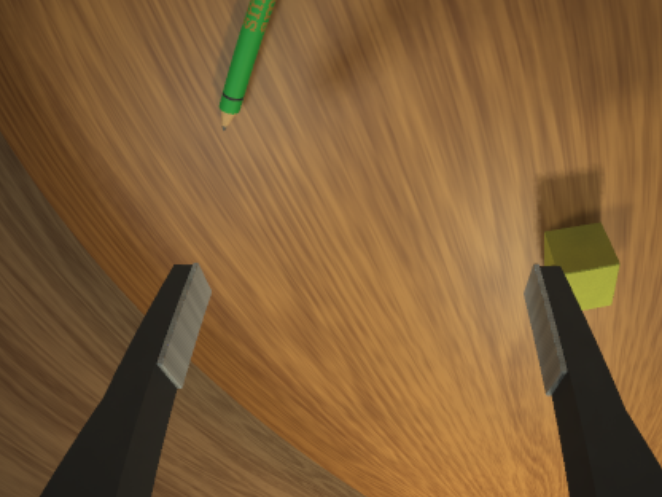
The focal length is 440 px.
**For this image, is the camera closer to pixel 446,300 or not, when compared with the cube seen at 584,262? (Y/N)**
N.

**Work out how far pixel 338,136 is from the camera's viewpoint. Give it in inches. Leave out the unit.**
7.6

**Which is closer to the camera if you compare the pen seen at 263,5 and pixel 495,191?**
pen seen at 263,5

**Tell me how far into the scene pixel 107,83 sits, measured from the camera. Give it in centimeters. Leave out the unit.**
19.1

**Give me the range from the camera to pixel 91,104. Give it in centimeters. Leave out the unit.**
20.0

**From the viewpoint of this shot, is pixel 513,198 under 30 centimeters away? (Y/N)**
Y.

